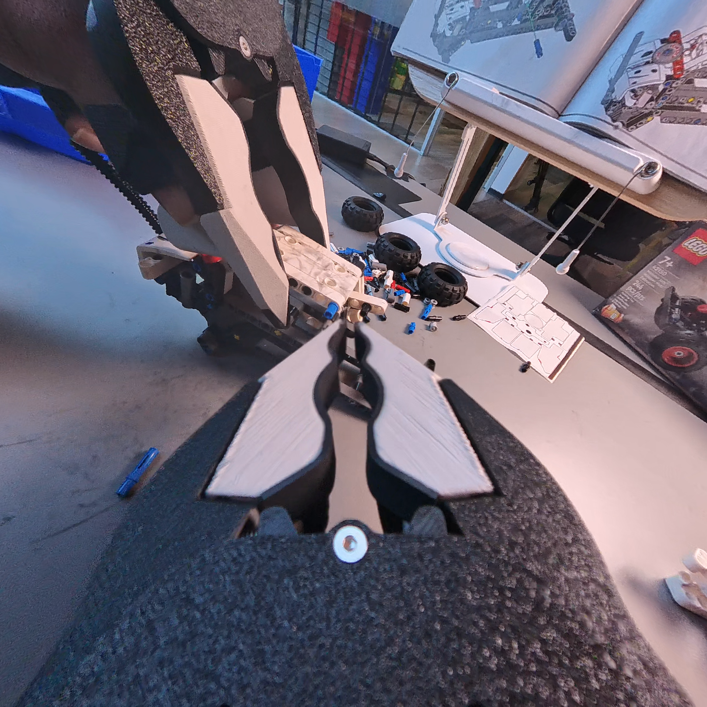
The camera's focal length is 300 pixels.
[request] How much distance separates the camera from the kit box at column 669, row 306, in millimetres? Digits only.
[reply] 352
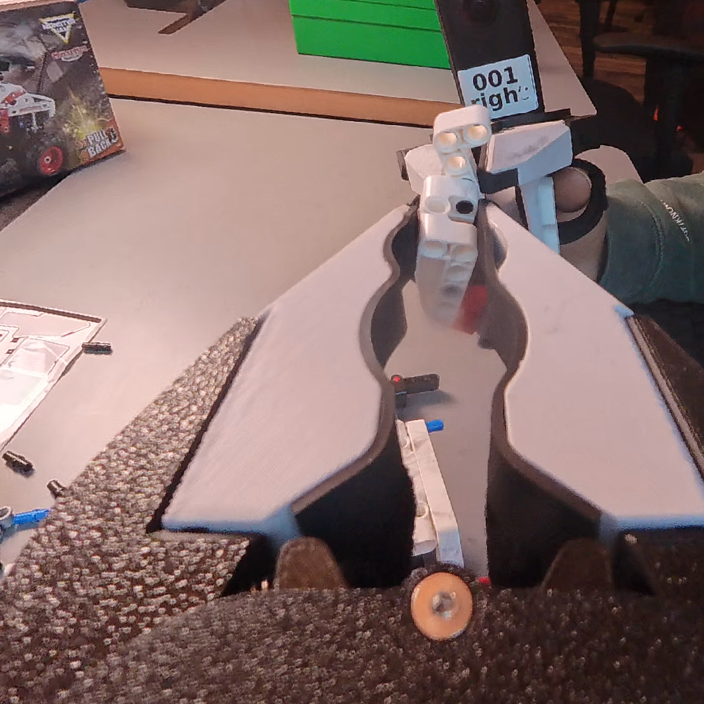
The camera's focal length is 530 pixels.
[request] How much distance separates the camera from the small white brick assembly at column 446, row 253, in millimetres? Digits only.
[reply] 126
